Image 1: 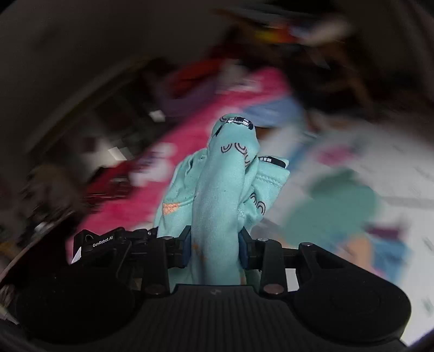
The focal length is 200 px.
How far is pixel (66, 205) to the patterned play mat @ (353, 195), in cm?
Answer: 296.1 centimeters
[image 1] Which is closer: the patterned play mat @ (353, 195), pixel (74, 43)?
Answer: the patterned play mat @ (353, 195)
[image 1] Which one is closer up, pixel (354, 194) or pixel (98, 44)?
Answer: pixel (354, 194)
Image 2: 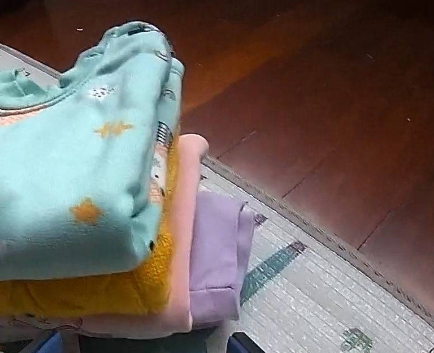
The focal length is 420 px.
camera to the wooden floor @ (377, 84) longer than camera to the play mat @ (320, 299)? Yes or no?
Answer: yes
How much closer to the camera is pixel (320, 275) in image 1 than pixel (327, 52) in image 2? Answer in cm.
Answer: 52.8 centimeters
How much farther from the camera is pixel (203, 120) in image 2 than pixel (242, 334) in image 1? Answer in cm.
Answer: 45.6 centimeters
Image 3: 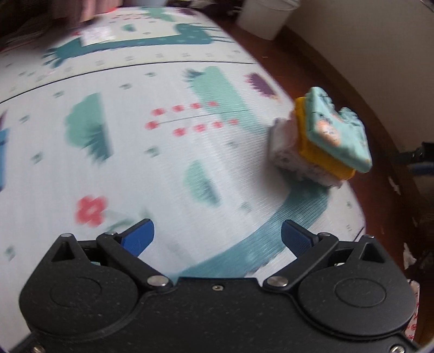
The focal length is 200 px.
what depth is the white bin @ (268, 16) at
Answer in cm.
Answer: 88.7 centimeters
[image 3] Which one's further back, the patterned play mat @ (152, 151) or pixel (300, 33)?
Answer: pixel (300, 33)
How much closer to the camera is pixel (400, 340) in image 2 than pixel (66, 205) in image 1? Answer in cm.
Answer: 191.2 centimeters
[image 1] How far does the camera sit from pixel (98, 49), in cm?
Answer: 212.3 centimeters
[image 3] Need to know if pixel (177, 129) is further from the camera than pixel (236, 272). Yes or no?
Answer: yes
